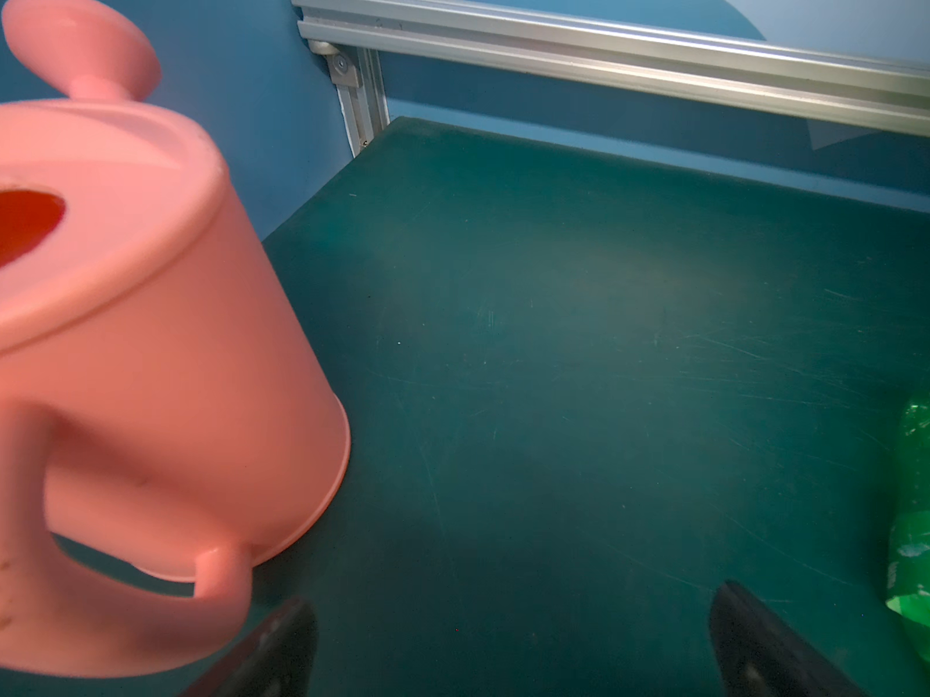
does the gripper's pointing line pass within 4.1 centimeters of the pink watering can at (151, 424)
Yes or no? no
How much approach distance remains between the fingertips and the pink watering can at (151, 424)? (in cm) 1.5 centimeters more.
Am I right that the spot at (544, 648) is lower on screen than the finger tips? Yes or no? Yes.
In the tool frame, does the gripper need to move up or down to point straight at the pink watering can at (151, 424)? It's up.
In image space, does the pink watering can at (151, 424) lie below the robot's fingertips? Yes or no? No.
